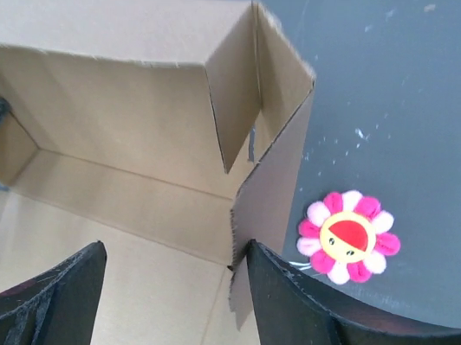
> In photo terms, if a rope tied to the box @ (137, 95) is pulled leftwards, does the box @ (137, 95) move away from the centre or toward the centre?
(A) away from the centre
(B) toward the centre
(A)
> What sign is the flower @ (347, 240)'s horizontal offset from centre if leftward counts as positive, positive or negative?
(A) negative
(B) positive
(A)
